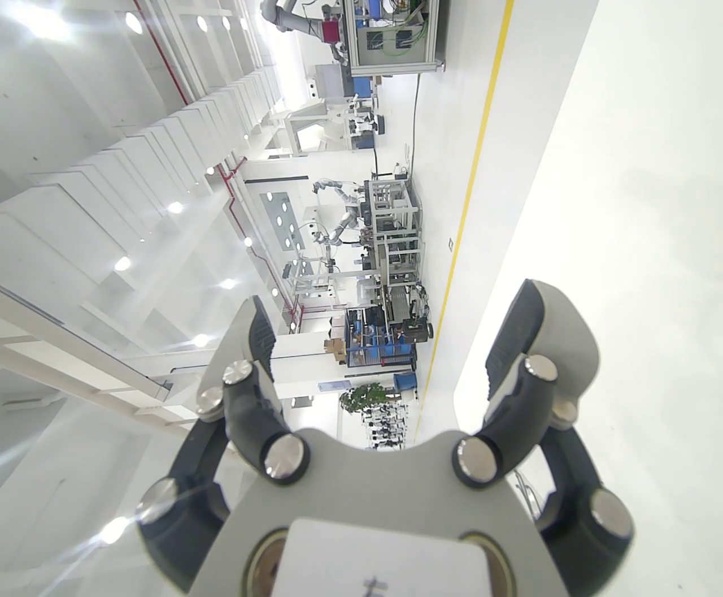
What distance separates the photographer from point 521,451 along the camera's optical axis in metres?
0.06

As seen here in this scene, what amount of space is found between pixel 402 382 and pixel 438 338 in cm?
263.8

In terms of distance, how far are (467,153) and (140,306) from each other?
16.230ft

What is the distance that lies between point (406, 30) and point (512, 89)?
1544 millimetres

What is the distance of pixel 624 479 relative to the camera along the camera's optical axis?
0.783 ft

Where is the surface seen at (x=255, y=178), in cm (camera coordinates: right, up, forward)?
(-331.9, 260.1, 650.8)

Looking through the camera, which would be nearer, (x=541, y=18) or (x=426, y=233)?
(x=541, y=18)

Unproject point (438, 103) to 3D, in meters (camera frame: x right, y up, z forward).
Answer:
(0.624, 1.997, 2.858)

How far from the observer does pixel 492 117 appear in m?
1.78

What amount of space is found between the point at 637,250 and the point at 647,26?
168 millimetres

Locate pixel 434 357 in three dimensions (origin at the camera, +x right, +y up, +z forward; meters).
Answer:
(0.844, -1.302, 4.174)

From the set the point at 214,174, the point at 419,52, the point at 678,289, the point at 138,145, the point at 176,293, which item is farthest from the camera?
the point at 214,174

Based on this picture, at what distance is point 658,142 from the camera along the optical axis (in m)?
0.19

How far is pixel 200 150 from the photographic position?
4.44 meters

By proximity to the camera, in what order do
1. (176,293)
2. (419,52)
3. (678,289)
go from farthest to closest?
(176,293) > (419,52) > (678,289)

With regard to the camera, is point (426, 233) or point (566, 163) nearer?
point (566, 163)

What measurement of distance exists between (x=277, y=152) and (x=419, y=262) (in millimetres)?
4816

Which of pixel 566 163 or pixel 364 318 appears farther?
pixel 364 318

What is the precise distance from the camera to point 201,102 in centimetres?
441.5

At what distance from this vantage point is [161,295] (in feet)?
13.63

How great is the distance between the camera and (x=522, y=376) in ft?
0.24

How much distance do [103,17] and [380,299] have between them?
19.625 ft

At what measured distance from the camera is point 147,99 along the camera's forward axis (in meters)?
4.30
